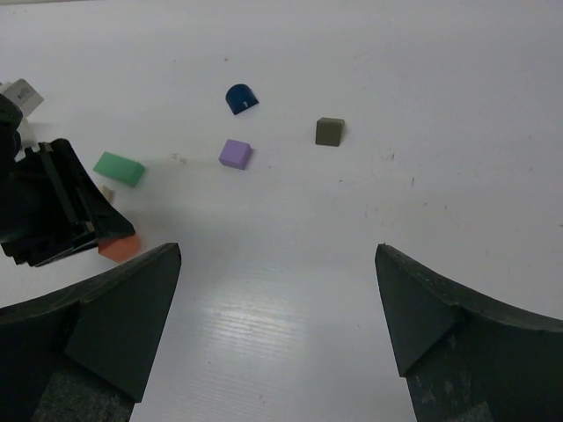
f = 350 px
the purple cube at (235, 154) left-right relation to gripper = left
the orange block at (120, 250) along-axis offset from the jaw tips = 0.126 meters
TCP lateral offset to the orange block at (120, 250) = left: 0.181 meters
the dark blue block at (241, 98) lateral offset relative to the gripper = left: 0.058 meters
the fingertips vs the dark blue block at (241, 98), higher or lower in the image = lower
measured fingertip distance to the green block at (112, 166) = 0.365 meters
